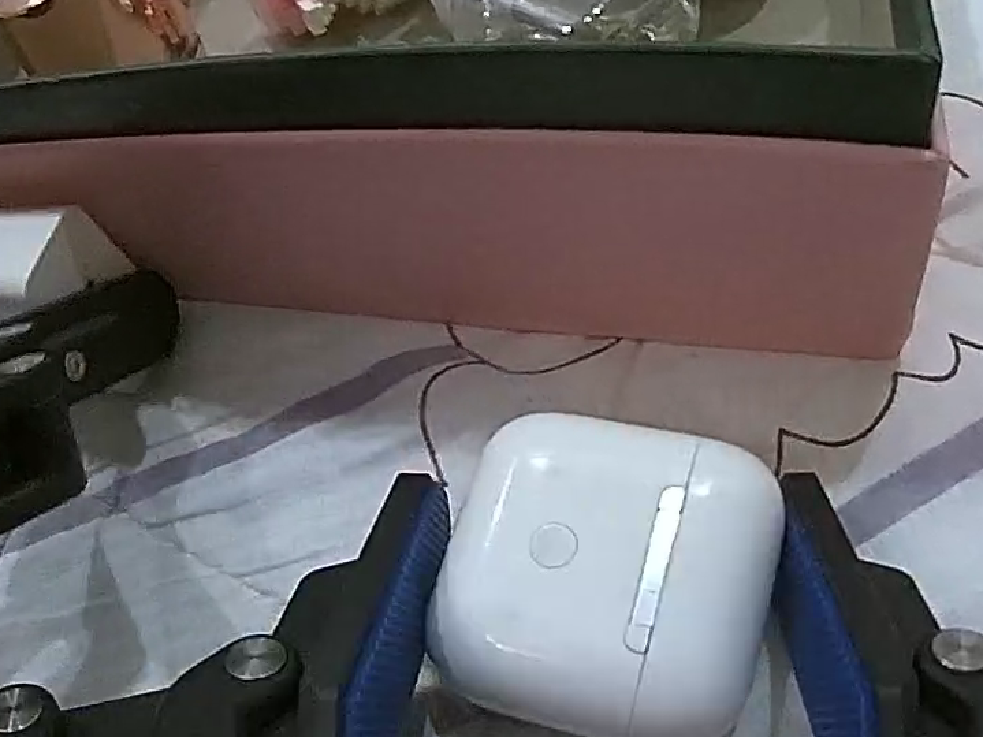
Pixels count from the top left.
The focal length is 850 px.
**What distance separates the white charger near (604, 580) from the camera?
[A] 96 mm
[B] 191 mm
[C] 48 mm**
[A] 96 mm

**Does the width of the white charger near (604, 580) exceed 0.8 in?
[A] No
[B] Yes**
[B] Yes

